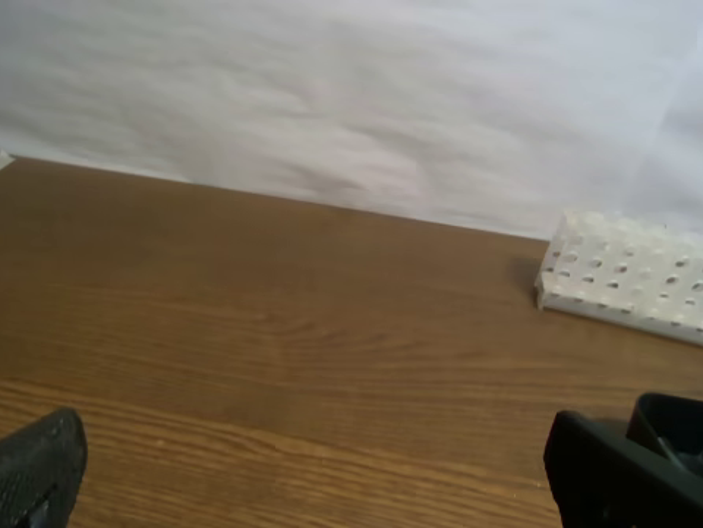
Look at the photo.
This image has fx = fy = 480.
Quick sanity check: pixel [662, 163] more than 26 centimetres out from the camera? Write 1 for yes and 0 for no.
Answer: 1
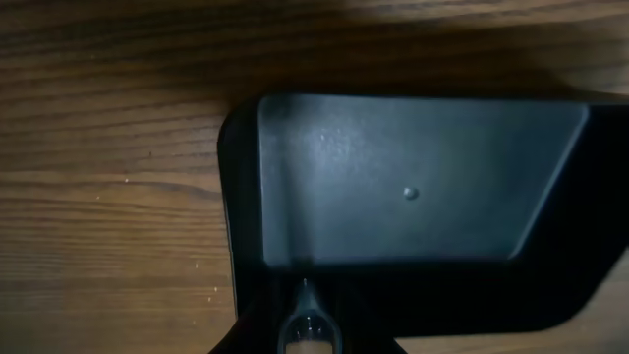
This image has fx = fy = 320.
Quick sanity check: pixel [348, 332] more than 20 centimetres out from the camera? Write 1 for yes and 0 for no.
Answer: 0
